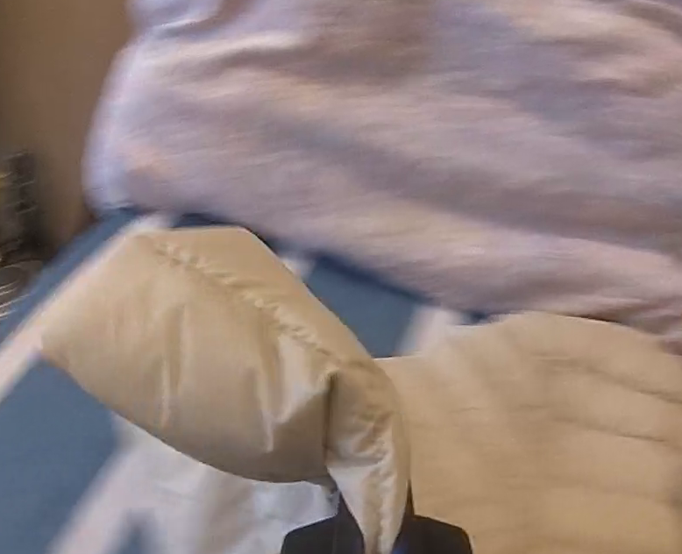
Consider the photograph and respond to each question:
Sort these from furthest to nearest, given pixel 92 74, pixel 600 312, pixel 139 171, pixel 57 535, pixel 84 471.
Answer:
pixel 92 74 → pixel 139 171 → pixel 600 312 → pixel 84 471 → pixel 57 535

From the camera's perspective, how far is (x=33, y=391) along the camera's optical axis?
0.313 metres

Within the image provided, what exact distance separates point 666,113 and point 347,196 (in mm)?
251

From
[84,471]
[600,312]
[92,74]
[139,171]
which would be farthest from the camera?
[92,74]

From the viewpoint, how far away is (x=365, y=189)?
1.358 feet

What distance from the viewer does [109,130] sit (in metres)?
0.450

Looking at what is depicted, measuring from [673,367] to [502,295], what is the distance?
149 mm

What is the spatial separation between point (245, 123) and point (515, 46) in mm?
211

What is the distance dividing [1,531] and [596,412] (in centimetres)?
38.1

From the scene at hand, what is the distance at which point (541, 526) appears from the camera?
10.32 inches

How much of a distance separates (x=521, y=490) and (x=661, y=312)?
205mm

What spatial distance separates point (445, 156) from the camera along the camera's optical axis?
0.391 metres

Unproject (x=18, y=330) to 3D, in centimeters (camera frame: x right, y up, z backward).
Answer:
(-24.1, -3.2, -35.0)

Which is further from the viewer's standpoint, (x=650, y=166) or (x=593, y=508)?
(x=650, y=166)

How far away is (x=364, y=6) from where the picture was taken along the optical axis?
1.199 ft

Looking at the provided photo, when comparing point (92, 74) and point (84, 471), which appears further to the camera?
point (92, 74)

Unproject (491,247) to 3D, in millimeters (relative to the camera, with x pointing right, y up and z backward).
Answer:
(114, 24, -402)

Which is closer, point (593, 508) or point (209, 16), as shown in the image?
point (593, 508)

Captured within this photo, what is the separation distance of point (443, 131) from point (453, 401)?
0.199m

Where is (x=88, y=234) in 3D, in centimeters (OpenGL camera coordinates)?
(-22.5, 4.3, -44.4)

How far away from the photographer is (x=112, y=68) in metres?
0.618

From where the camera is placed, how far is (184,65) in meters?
0.415

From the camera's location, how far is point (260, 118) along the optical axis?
40.8 centimetres
